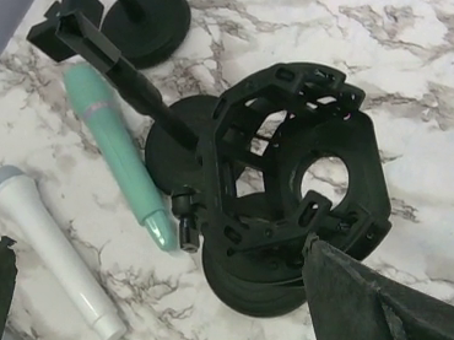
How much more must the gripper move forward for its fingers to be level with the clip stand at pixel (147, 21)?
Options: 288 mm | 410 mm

410 mm

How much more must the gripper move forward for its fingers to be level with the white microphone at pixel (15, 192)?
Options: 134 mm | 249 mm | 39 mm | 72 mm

249 mm

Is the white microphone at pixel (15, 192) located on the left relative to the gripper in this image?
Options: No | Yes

Yes

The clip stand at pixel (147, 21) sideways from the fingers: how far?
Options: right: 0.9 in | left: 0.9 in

left: 0.9 in

